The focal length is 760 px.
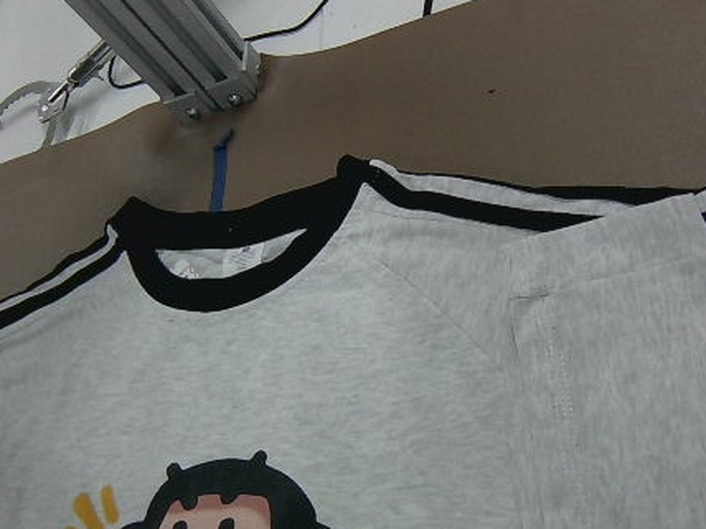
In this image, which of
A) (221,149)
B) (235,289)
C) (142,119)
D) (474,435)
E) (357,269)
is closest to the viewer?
(474,435)

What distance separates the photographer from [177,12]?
1.532 ft

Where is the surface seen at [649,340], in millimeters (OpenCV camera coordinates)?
(131, 33, 328)

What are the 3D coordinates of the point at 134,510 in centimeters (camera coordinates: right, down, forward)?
(-11.6, 13.1, 41.0)

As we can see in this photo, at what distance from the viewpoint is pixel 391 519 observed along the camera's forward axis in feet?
1.121

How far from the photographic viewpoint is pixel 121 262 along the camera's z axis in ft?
1.674

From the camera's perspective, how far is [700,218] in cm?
33.0

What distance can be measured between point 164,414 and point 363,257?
5.61 inches

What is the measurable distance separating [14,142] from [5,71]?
5.19 inches

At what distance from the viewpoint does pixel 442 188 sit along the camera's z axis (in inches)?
16.45

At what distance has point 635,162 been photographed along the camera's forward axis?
379 millimetres

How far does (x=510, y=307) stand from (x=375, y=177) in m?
0.119

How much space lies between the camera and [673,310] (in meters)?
0.327

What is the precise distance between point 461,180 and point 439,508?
176mm

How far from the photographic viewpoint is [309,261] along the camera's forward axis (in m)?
0.440

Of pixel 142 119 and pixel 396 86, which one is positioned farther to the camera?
pixel 142 119

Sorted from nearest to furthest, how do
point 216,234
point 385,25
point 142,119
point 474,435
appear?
point 474,435, point 216,234, point 142,119, point 385,25

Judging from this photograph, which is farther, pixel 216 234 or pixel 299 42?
pixel 299 42

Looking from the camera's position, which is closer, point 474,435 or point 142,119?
point 474,435

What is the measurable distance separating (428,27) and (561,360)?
25.0cm

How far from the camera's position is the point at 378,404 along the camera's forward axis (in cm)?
37.4

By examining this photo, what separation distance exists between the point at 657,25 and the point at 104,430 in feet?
1.262

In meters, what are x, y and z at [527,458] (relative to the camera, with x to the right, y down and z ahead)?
(0.076, 0.086, 0.327)
